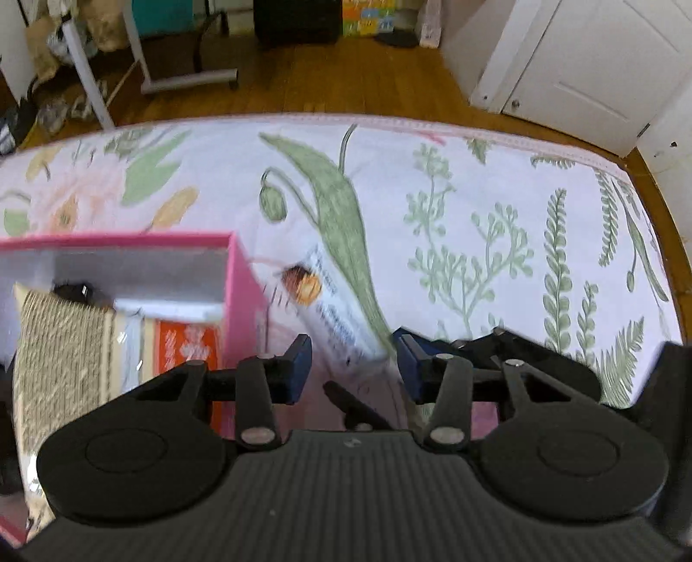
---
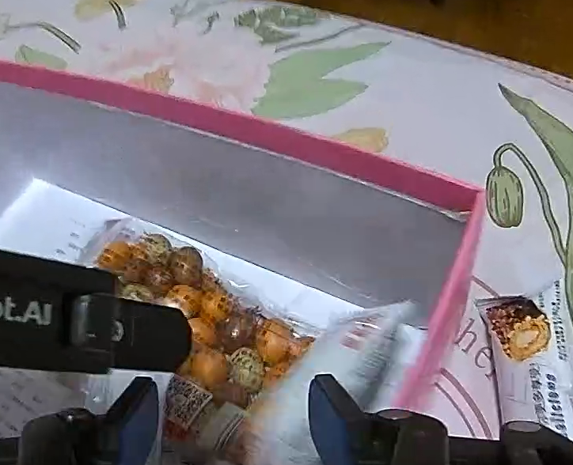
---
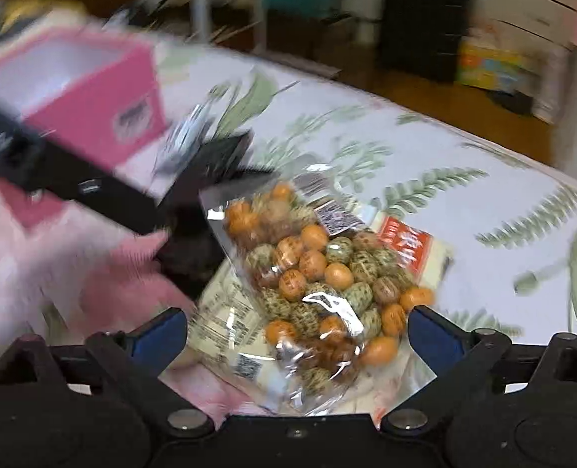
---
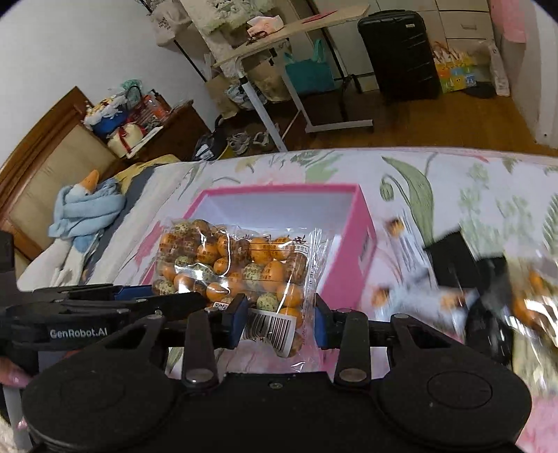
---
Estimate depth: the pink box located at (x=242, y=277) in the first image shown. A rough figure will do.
about 15 cm
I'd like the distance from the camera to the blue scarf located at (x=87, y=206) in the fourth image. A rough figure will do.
about 83 cm
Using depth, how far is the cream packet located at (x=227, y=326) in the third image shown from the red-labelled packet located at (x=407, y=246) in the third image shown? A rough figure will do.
about 13 cm
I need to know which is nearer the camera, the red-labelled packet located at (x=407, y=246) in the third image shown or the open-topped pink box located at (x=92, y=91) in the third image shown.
the red-labelled packet
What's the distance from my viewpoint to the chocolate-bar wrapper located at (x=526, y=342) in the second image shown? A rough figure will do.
about 24 cm
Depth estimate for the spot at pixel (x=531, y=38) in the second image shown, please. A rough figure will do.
about 106 cm
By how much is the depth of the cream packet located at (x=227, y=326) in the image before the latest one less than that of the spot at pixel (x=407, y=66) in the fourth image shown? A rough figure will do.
82 cm
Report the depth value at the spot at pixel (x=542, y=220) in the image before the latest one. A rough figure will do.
about 31 cm
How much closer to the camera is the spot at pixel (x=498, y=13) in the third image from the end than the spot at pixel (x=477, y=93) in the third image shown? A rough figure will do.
25 cm
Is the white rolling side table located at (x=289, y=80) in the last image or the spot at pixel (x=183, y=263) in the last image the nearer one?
the spot at pixel (x=183, y=263) in the last image
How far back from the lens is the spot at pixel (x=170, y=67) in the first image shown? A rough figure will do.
about 94 cm
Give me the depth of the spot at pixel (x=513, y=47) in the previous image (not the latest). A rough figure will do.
about 125 cm
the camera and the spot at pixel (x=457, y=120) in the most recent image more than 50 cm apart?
yes
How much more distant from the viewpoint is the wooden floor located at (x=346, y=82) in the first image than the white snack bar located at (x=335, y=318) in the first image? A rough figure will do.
about 84 cm
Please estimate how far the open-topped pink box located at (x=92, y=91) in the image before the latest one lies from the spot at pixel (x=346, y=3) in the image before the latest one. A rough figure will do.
about 158 cm
